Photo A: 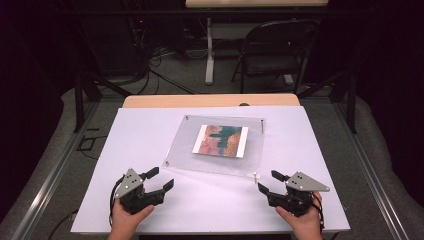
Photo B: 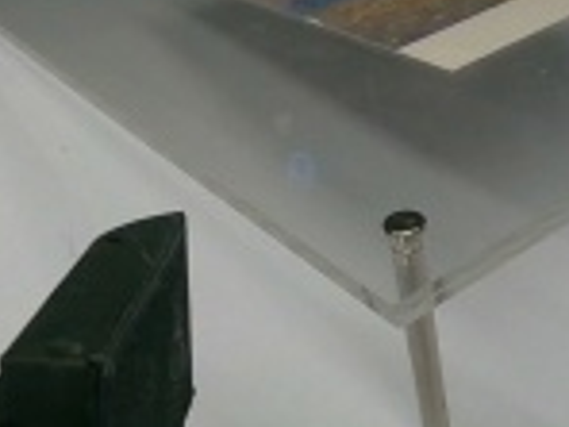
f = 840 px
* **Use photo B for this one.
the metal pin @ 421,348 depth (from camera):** 6.3 inches
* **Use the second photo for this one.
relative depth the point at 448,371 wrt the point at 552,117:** 1.3 inches
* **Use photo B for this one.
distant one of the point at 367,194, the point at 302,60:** the point at 302,60
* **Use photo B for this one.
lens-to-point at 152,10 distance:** 11.2 inches
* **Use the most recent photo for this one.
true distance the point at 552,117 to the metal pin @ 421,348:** 2.2 inches
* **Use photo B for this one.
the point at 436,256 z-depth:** 5.5 inches
